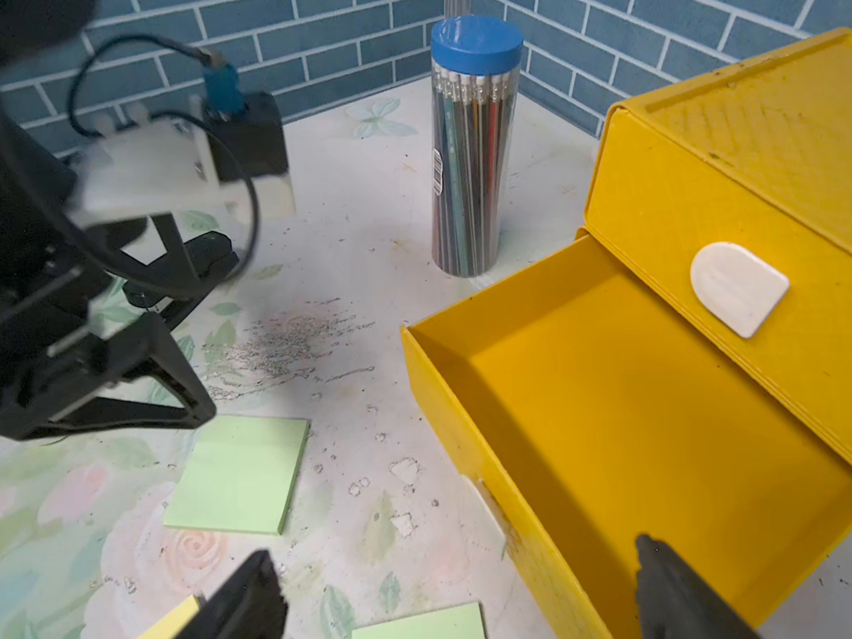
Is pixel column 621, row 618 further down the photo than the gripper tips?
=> yes
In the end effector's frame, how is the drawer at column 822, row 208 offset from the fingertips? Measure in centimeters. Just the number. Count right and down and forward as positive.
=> +14.7, -3.1, +12.6
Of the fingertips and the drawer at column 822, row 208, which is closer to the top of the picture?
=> the drawer at column 822, row 208
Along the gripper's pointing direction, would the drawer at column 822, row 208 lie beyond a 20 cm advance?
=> no
